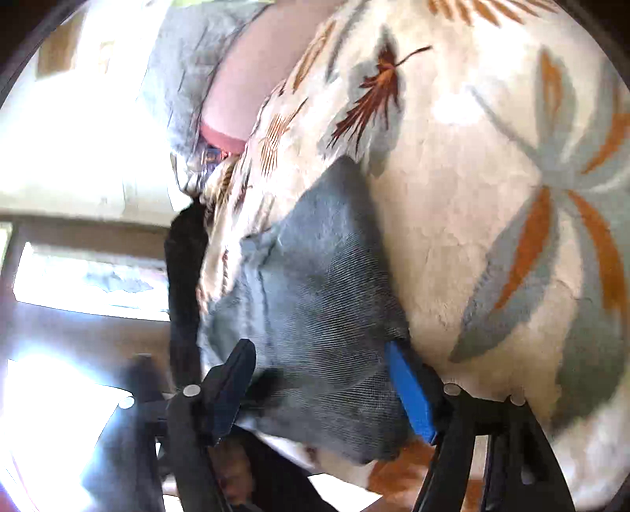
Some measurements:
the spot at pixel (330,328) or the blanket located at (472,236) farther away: the spot at pixel (330,328)
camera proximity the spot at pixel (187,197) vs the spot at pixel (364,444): the spot at pixel (364,444)
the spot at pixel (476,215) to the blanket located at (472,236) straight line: 0.8 centimetres
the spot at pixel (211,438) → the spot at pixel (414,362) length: 8.2 centimetres
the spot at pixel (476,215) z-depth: 7.7 centimetres
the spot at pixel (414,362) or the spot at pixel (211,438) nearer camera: the spot at pixel (211,438)
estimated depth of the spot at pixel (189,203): 86.0 centimetres
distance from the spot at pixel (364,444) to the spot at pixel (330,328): 7.1 centimetres
